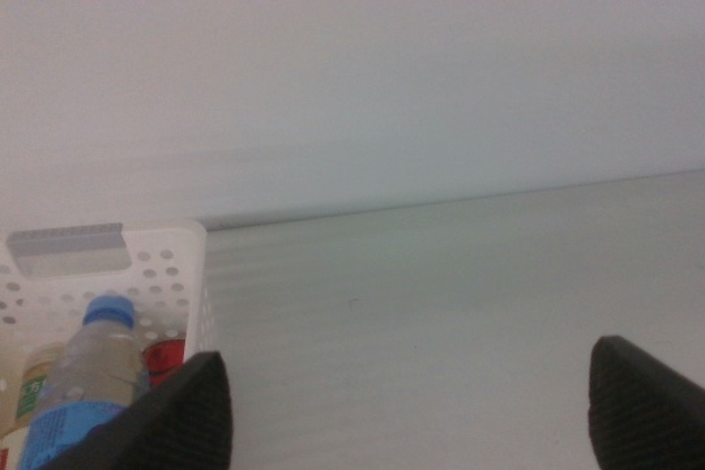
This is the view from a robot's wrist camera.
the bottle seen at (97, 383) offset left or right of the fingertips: left: 7.1 inches
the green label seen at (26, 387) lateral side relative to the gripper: left
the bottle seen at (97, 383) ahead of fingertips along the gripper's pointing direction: 7.7 inches
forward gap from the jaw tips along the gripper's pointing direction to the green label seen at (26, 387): 10.3 inches
